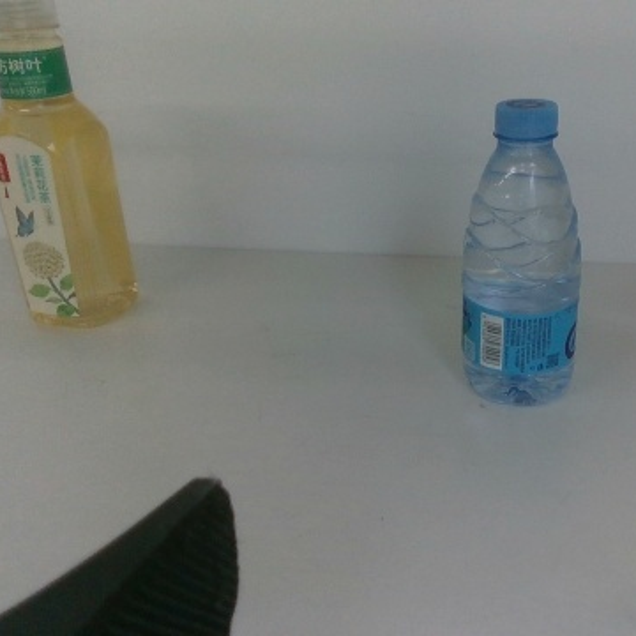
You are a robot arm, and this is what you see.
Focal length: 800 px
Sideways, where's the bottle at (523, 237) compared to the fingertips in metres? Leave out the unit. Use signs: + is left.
-0.038
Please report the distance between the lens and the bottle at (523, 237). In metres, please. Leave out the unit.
0.407
